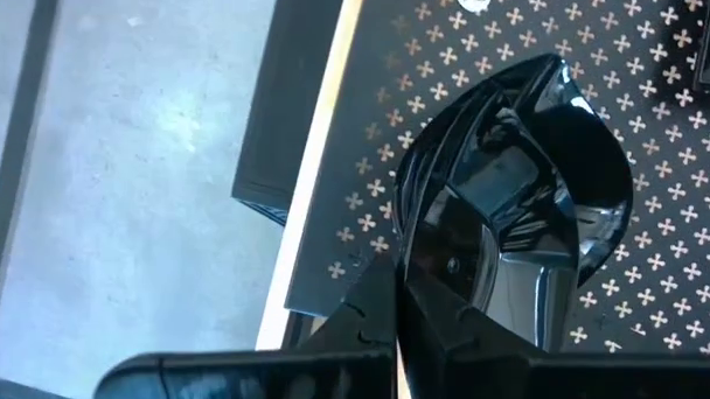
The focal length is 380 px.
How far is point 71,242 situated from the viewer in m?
1.217

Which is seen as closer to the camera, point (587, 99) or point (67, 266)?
point (587, 99)

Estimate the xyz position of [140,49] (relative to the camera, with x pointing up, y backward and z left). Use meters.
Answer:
(0.465, -1.191, 0.665)

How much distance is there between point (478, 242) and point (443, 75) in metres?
0.085

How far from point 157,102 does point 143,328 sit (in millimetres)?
716

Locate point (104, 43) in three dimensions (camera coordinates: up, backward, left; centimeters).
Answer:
(48.6, -120.0, 78.1)

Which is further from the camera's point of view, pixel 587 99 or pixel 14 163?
pixel 14 163

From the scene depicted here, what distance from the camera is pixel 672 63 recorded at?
0.525ft

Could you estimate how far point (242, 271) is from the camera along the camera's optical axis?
117.4cm

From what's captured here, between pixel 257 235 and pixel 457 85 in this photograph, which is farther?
pixel 257 235

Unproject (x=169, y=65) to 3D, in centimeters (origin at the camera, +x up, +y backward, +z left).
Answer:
(41.2, -118.4, 57.1)

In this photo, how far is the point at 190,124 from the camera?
1182mm

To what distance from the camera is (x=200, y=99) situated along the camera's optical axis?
3.863 ft

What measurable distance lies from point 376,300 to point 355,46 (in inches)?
4.99

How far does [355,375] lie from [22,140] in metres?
1.604

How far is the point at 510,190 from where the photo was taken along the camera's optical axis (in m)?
0.117

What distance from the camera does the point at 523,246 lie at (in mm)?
118

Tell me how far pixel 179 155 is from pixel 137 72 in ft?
0.953

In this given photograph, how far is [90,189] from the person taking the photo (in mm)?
1210

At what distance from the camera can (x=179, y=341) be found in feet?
3.914

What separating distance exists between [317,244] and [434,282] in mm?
91
